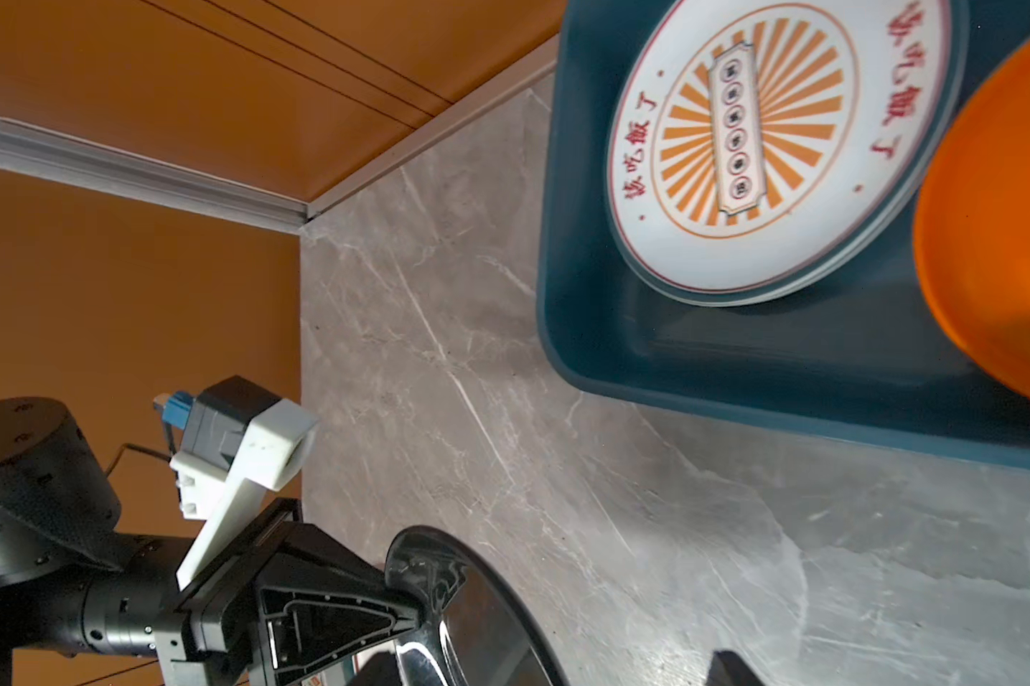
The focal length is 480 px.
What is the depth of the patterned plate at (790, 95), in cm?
25.6
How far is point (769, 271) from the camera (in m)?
0.243
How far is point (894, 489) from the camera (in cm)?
24.2
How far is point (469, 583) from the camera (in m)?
0.210
